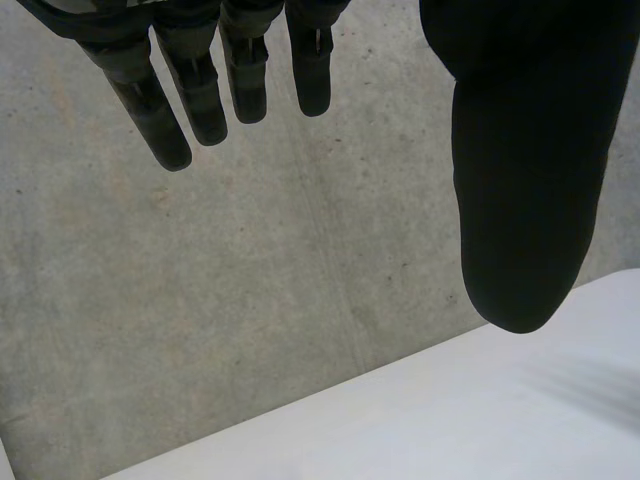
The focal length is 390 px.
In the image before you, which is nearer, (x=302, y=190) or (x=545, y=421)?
(x=545, y=421)

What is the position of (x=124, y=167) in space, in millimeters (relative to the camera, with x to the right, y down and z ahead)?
(-319, -123, 634)

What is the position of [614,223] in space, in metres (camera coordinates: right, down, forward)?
(0.655, -0.044, 0.868)

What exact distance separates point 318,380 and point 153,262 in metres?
0.351

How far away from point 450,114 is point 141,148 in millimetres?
577

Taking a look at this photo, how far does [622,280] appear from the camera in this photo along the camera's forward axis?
31.63 inches

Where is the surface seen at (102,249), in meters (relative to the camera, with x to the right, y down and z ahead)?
(-0.350, 0.010, 0.625)

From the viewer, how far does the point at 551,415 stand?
46.4cm

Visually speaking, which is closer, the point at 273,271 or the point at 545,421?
the point at 545,421

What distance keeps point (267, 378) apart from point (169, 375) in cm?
16.2

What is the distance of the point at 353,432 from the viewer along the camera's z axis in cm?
55.3

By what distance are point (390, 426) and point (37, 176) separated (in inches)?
25.56

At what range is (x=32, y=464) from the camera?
1.960 feet

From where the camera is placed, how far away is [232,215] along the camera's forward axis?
0.673m

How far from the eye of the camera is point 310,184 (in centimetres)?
70.6

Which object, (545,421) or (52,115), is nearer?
(545,421)

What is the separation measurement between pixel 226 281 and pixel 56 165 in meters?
0.321

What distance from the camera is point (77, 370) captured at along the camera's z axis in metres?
0.614

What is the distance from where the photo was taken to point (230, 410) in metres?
0.667

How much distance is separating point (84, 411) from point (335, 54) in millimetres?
741

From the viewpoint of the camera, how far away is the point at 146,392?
63.6 centimetres
